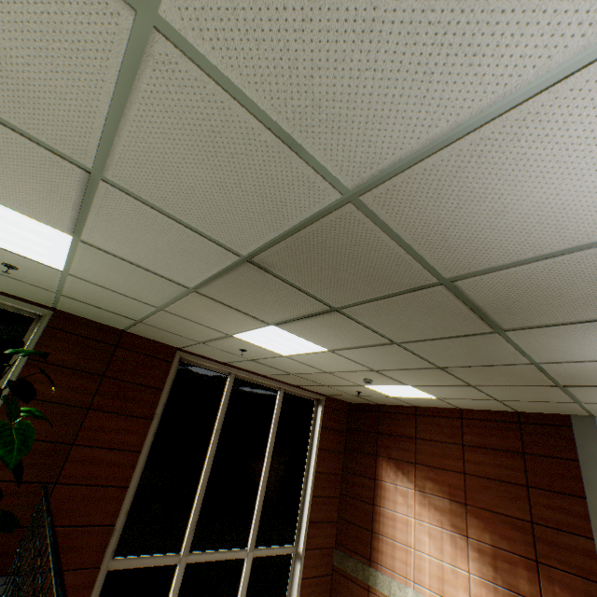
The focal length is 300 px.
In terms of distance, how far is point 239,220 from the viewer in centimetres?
182

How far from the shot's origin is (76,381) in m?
4.57

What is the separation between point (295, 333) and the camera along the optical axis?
3623mm

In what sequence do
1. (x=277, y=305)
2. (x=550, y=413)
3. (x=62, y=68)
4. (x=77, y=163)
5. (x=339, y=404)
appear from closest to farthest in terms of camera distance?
(x=62, y=68), (x=77, y=163), (x=277, y=305), (x=550, y=413), (x=339, y=404)

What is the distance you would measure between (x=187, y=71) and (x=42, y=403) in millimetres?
5118

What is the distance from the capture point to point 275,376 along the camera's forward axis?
6.63 metres

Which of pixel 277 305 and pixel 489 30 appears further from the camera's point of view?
pixel 277 305

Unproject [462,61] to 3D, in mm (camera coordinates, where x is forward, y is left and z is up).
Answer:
(916, -502, 728)

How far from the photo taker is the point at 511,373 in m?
3.56

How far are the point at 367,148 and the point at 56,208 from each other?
2.11 m

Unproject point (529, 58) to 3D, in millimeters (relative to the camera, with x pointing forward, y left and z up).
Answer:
(881, -682, 709)

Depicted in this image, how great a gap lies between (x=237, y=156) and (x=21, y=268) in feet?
10.8

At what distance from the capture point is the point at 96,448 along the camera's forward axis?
4559 mm

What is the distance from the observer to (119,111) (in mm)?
1298

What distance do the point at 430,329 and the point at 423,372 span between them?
168 centimetres

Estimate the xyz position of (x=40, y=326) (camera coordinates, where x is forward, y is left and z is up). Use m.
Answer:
(4.41, 3.81, -0.42)

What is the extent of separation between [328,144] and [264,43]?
411 mm

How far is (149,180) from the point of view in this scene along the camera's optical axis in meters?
1.64

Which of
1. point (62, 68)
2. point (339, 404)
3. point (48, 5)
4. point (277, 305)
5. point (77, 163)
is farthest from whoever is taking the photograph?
point (339, 404)

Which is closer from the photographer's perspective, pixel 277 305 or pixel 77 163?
pixel 77 163

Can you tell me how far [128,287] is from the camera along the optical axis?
3207 millimetres

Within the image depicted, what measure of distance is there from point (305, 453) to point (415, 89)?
7.72 metres

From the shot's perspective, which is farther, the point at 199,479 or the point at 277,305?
the point at 199,479
